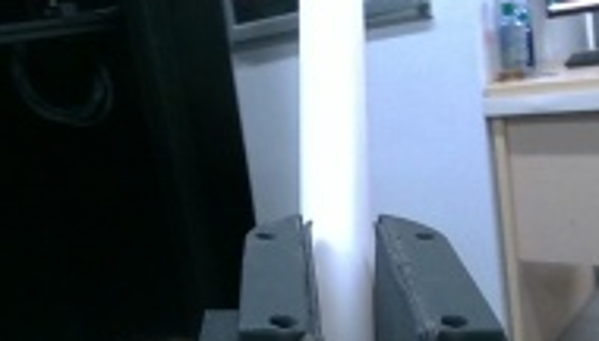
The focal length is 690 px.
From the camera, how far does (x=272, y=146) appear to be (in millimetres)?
1920

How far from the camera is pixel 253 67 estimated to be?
1.884m

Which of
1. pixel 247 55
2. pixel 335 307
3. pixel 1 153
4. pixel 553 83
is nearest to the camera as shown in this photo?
pixel 335 307

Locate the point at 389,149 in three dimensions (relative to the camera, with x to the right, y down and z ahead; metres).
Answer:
(0.220, -0.048, 1.701)

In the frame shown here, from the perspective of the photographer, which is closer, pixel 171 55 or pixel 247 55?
pixel 171 55

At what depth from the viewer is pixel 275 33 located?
5.943 feet

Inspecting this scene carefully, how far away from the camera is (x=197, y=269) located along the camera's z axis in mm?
1755

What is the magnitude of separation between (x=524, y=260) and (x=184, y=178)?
83.6 cm

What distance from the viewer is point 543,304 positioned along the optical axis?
1.689 meters

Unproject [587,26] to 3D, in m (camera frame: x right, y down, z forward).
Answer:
(0.788, -0.389, 1.929)

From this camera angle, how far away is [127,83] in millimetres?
1762

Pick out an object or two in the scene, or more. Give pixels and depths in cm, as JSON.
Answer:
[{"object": "stick", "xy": [338, 168], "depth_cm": 11.7}]

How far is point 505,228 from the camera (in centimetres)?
156.1

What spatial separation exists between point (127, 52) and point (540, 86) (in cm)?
98.6

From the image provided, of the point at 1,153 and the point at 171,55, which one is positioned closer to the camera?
the point at 1,153

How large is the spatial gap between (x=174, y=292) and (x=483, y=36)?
1022 millimetres

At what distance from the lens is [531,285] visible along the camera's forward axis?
64.06 inches

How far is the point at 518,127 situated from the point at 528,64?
0.553 ft
